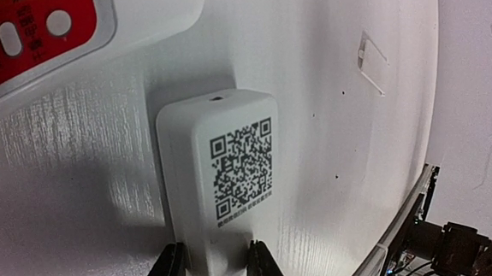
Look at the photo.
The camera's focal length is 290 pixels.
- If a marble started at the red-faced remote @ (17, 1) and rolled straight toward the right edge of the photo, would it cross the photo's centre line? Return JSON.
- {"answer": "yes"}
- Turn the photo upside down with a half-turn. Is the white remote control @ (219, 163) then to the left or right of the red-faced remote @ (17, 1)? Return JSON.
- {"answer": "left"}
